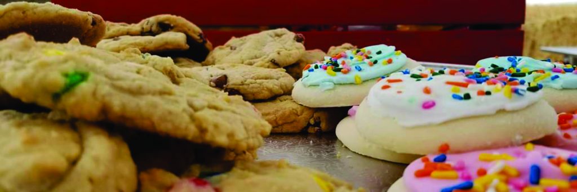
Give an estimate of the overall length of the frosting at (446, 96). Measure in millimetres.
Around 67 mm.
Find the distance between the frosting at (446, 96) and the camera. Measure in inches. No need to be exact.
Around 12 in.
